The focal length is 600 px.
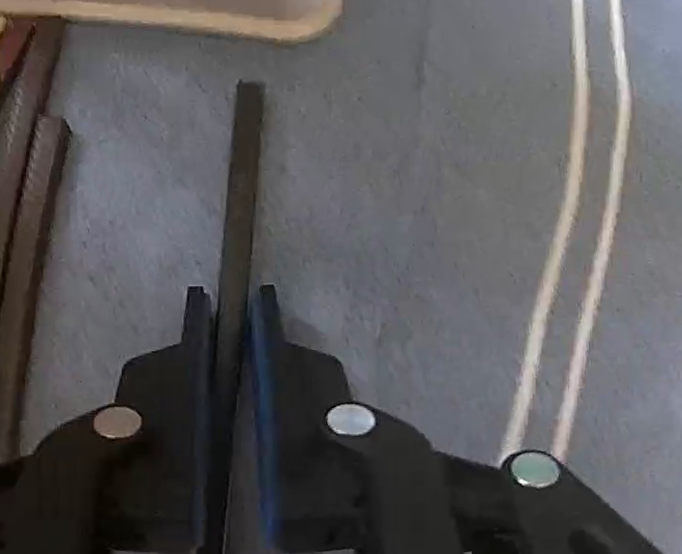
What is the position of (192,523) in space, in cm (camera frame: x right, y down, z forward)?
(-1.8, 3.4, 7.3)

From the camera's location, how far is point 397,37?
0.153 m

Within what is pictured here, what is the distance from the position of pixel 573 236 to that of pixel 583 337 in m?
0.026

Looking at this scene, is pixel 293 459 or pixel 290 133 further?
pixel 290 133

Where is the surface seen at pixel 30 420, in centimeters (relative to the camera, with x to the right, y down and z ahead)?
(-6.6, 3.5, 11.7)

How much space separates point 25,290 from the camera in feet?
0.396

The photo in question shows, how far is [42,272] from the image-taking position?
12.5cm

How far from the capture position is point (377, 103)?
147 millimetres

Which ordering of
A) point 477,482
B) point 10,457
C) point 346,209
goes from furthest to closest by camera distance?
1. point 346,209
2. point 10,457
3. point 477,482

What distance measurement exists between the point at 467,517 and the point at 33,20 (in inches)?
6.18

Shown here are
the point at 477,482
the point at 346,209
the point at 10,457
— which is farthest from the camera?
the point at 346,209

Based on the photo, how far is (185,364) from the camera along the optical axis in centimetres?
9.9

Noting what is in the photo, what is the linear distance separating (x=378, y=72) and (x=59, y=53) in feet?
0.284

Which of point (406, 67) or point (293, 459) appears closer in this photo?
point (293, 459)

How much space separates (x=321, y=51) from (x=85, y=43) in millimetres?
65

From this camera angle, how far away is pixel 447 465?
8.0 centimetres

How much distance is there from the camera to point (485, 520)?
0.241 ft

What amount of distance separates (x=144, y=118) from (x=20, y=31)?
46 millimetres

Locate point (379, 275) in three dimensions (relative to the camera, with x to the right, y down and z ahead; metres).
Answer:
(0.009, 0.000, 0.138)

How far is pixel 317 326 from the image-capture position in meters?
0.133

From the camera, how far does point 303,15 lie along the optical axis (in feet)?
0.479

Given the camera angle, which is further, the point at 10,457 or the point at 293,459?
the point at 10,457

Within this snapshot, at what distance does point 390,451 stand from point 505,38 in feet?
0.403
